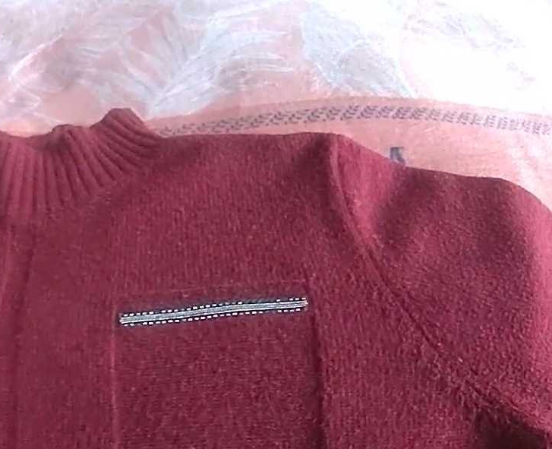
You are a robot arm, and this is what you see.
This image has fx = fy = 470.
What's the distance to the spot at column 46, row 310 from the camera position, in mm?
approximately 194mm
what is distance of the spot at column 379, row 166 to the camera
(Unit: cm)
approximately 26cm
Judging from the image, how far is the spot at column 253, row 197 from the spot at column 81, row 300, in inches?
approximately 4in
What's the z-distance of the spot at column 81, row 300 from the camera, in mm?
approximately 199mm
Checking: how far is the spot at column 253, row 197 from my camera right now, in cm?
approximately 24cm
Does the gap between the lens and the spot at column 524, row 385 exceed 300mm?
no
